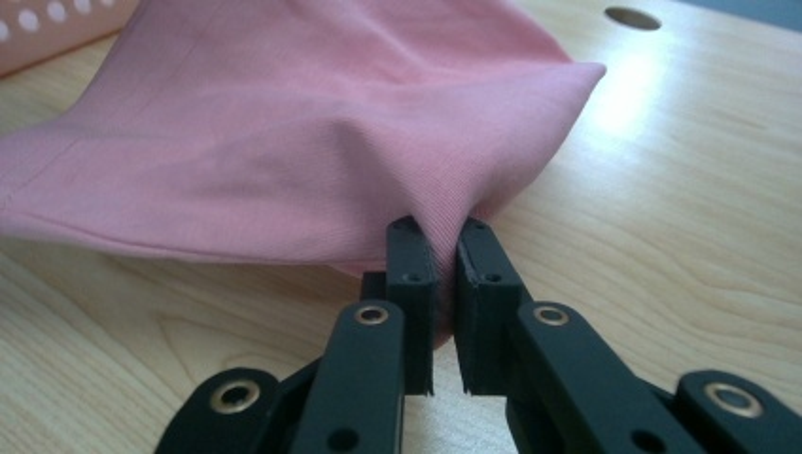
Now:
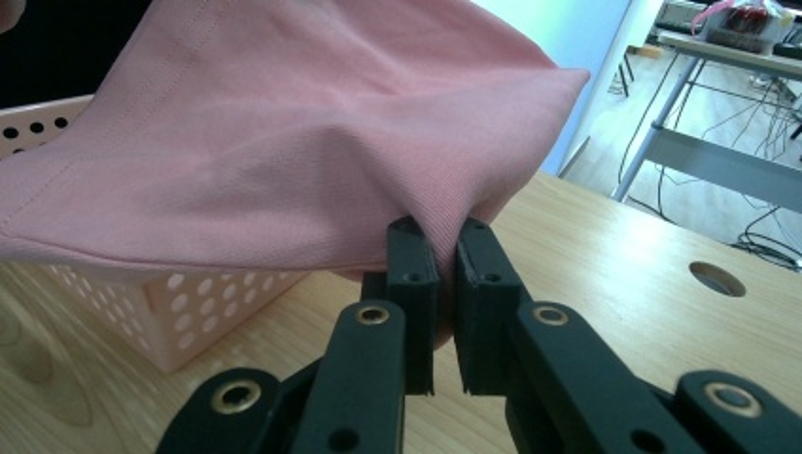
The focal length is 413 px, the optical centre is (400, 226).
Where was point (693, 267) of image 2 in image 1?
[610, 12]
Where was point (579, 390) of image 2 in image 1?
on the gripper
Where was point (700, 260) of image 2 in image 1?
[620, 5]
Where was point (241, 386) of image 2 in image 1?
on the gripper
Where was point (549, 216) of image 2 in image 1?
out of view
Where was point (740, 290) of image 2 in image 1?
[656, 26]
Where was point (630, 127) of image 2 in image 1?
out of view
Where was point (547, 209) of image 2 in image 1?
out of view
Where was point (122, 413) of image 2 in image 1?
out of view
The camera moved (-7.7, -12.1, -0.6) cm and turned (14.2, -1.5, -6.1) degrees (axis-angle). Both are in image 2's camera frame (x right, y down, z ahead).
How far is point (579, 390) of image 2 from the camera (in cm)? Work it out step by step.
Same point in image 1: it moves with the camera, so can't triangulate
Estimated depth ≈ 5.3 cm
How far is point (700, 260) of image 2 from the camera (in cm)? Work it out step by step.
Same point in image 1: (620, 5)
Lens distortion: small
Corrected for the turn = (620, 5) rotated by (-14.2, 1.5, 6.1) degrees = (630, 144)
Parallax in y = 144 - 260 = -116 px
Pixels from centre = 144 - 226 = -82 px
Depth = (focal length * move down - pixels from centre * move ahead) / parallax = (413 * (-12.1) - (-82) * (-0.6)) / (-116) = (-4997.3 - 49.2) / (-116) = -5046.5 / (-116) = 43.5 cm
